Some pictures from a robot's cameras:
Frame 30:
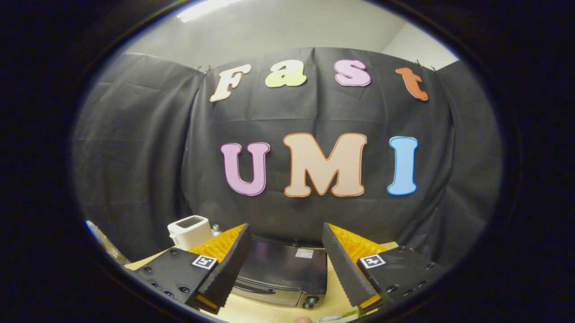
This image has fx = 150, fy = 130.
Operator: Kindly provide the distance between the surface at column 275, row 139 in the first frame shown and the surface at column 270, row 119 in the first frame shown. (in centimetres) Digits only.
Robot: 11.8
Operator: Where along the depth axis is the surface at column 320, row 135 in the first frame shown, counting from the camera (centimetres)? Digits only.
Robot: 60.3
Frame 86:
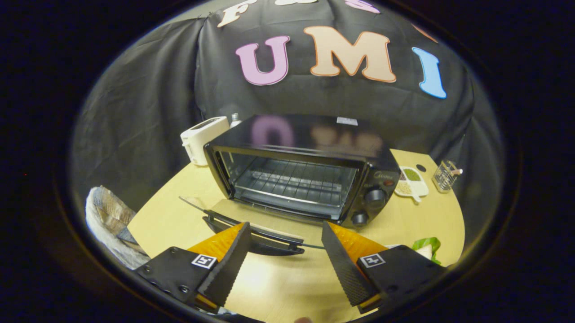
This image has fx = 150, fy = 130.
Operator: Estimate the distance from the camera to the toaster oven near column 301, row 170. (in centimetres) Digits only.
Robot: 39.9
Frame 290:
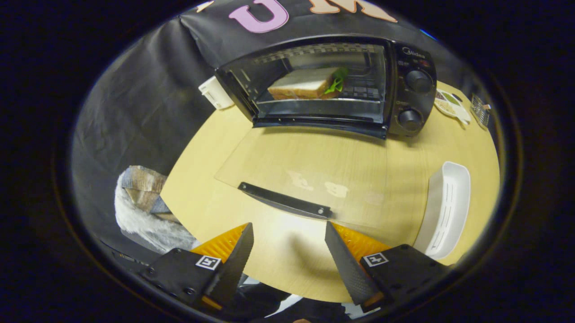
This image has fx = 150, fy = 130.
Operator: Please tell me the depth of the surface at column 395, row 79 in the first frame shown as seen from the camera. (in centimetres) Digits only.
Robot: 49.6
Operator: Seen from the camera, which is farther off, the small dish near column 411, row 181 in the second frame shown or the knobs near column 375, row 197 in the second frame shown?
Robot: small dish
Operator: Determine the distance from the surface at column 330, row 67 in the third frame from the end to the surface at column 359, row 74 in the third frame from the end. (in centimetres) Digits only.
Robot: 15.7
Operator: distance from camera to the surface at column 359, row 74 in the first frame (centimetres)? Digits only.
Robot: 55.2
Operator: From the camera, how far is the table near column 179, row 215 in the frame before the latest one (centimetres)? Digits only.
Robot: 31.3
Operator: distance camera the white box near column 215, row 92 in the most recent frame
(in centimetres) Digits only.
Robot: 40.8
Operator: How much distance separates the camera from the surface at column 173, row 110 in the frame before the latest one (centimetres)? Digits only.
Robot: 55.8
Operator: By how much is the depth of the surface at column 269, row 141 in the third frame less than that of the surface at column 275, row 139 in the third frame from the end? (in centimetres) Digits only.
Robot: 34.6
